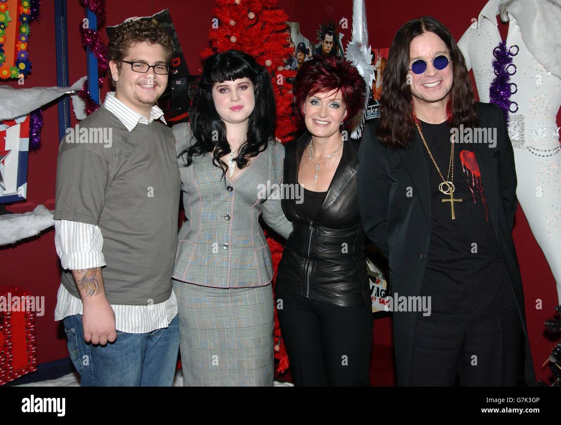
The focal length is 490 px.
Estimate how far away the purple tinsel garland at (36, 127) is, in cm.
349.0
